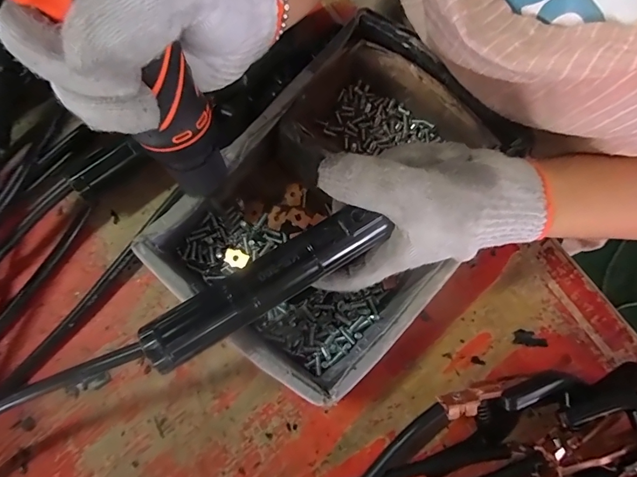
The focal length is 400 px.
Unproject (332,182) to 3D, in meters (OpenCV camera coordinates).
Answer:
(0.008, -0.031, 0.220)

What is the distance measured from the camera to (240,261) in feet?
1.021

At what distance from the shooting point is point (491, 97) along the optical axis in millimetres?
265

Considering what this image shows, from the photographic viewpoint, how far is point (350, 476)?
287mm

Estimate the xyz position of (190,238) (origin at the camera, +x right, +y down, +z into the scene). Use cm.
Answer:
(-10.3, 0.0, 32.3)

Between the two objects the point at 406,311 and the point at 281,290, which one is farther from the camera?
the point at 406,311

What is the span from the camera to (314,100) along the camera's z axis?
0.321 metres

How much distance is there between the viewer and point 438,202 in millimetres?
219

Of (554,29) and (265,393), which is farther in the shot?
(265,393)

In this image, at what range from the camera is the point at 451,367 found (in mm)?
306

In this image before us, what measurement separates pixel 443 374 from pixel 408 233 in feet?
0.444

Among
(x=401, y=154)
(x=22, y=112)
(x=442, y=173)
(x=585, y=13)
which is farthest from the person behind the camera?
(x=22, y=112)

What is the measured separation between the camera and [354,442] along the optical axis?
295 mm

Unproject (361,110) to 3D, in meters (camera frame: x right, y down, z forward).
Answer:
(0.037, -0.111, 0.347)

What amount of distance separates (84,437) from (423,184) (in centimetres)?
29.9

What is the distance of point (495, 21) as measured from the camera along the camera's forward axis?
192 mm

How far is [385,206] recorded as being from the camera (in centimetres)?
22.5

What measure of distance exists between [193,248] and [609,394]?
0.311m

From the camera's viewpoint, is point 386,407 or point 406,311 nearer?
point 406,311

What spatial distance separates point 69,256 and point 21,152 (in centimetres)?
8.6

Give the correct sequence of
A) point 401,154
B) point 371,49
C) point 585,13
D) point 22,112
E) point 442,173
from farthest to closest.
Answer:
point 371,49 > point 22,112 > point 401,154 > point 442,173 > point 585,13

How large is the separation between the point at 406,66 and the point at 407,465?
29.5cm

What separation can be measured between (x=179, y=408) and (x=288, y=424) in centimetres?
8.2
